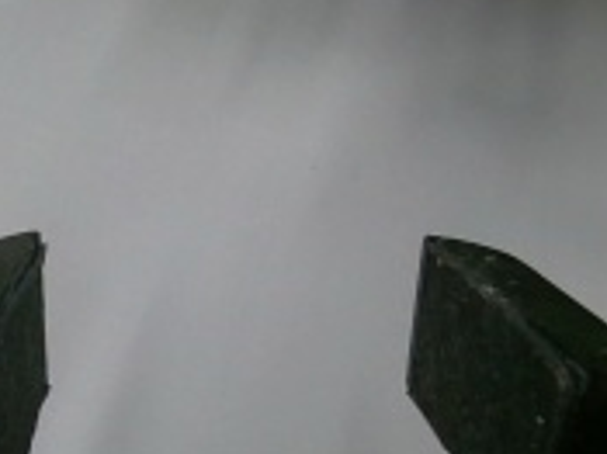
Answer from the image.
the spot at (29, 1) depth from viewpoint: 22.6 cm
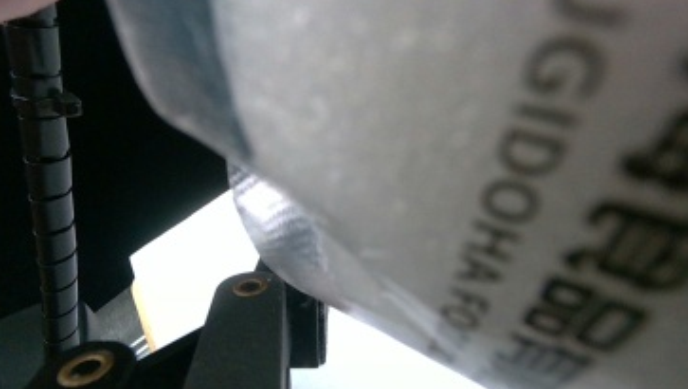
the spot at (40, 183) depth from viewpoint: 11.1 cm
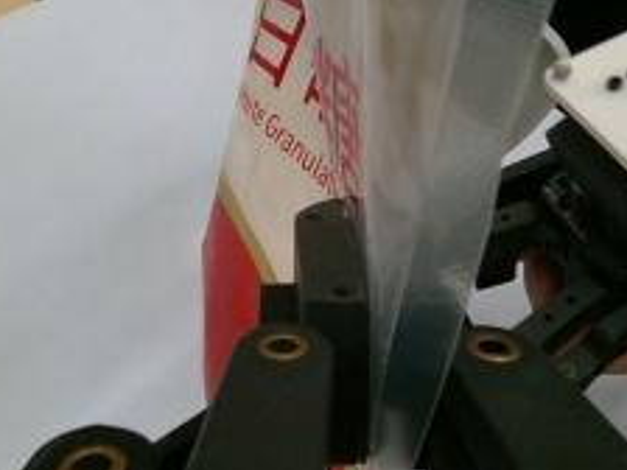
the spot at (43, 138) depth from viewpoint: 36.4 cm
